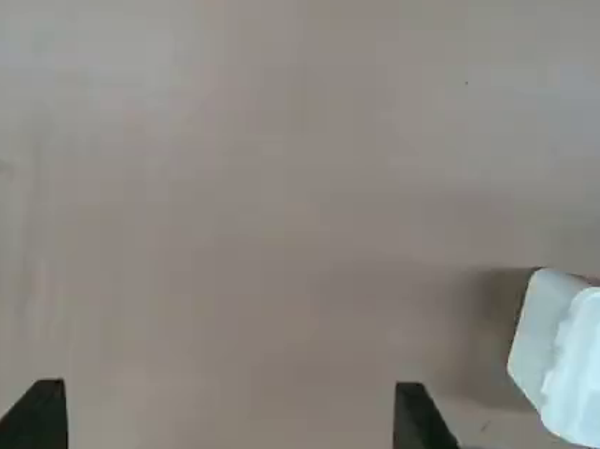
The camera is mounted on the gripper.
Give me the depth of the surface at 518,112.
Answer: 60.8 centimetres, roughly.
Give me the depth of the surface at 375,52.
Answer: 58.9 centimetres, roughly.
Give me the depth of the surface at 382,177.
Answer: 61.3 centimetres, roughly.
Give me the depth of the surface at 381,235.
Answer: 62.5 centimetres, roughly.
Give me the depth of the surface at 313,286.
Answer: 63.1 centimetres, roughly.
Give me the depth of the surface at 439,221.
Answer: 62.5 centimetres, roughly.
